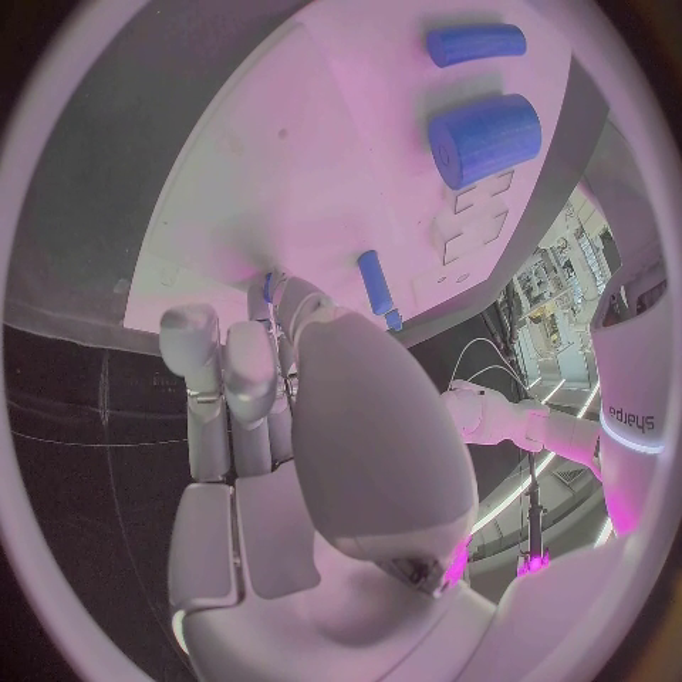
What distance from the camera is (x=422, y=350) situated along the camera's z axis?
749mm

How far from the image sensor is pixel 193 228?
0.085m

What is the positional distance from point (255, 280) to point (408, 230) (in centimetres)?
13.1

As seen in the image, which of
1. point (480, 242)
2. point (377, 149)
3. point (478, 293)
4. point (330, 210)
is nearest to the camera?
point (377, 149)

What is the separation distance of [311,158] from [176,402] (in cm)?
76.9

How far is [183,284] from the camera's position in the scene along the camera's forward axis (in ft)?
0.387

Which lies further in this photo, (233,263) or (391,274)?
(391,274)

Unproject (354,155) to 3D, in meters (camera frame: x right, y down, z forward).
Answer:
(0.011, -0.078, 0.083)

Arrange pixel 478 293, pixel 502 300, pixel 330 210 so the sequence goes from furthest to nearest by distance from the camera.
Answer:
pixel 502 300 > pixel 478 293 > pixel 330 210

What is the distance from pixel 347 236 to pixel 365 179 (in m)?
0.041

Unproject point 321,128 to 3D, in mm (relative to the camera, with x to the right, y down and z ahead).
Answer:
(-6, -78, 67)

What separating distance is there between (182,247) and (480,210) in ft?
0.720

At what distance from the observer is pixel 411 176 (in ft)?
0.327

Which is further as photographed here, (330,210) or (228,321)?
(228,321)

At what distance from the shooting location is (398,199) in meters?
0.114

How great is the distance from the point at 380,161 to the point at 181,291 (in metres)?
0.159

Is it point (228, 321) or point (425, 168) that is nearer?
point (425, 168)

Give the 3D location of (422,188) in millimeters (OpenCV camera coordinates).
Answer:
(61, -85, 109)

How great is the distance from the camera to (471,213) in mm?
118

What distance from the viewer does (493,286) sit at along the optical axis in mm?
377

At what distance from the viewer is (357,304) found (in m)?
0.238

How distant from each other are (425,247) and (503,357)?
74.5cm

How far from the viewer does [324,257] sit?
0.483ft
